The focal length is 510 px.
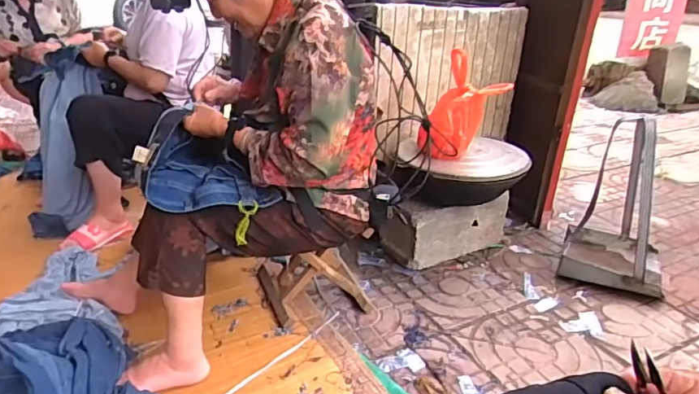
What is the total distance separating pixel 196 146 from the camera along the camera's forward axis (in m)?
1.227

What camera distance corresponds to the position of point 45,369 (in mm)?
931

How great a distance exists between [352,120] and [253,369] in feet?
1.964

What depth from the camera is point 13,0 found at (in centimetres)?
224.0

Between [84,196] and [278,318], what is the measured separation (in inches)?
38.99

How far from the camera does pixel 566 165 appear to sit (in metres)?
2.377

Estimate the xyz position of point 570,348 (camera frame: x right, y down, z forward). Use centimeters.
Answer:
(54.1, 37.0, 124.6)

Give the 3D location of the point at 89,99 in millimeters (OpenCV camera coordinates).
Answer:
(-791, -296, 1551)

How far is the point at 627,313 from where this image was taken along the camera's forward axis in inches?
54.40

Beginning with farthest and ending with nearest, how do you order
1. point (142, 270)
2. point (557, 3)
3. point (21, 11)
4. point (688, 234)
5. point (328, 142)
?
point (21, 11), point (688, 234), point (557, 3), point (142, 270), point (328, 142)

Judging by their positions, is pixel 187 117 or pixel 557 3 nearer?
pixel 187 117

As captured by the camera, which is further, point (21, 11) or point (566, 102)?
point (21, 11)

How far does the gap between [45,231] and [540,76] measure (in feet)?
5.694

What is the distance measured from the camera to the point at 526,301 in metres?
1.432

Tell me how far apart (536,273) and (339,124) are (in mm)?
894

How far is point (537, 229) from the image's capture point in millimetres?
1815

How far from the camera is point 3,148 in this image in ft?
7.592

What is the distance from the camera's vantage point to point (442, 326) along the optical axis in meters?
1.328

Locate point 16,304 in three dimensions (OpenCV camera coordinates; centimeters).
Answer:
(-85.2, 27.6, 130.7)

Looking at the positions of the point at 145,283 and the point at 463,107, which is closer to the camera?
the point at 145,283

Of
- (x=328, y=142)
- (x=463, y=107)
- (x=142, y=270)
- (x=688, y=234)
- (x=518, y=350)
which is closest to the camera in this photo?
(x=328, y=142)

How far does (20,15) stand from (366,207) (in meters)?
2.036

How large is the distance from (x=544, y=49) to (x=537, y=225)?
60.9cm
